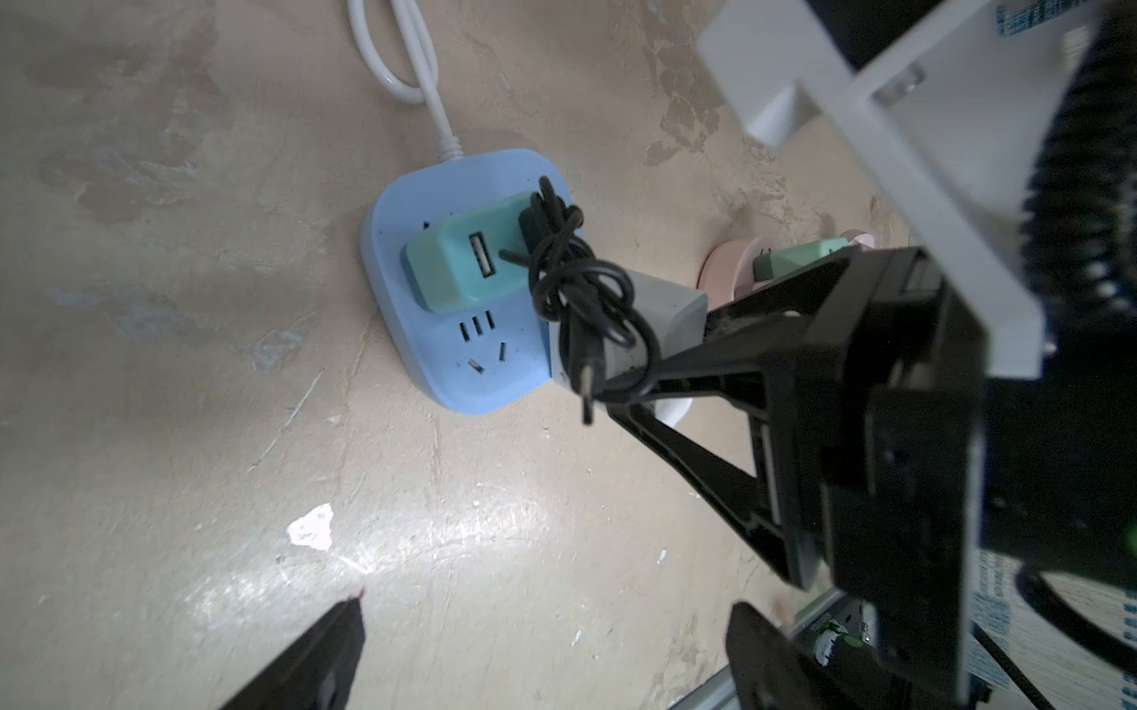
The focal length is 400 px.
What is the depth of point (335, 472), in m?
0.165
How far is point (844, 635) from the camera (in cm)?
39.2
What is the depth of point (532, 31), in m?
0.195
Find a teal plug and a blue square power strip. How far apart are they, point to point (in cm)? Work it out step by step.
Teal plug: at (463, 277), depth ≈ 13.4 cm
Blue square power strip: at (475, 356), depth ≈ 17.4 cm
Offset across the image ≈ 2.6 cm
Depth offset = 17.4 - 13.4 = 4.0 cm
Distance = √(offset across the image² + depth offset²) = √(2.6² + 4.0²) = 4.8 cm
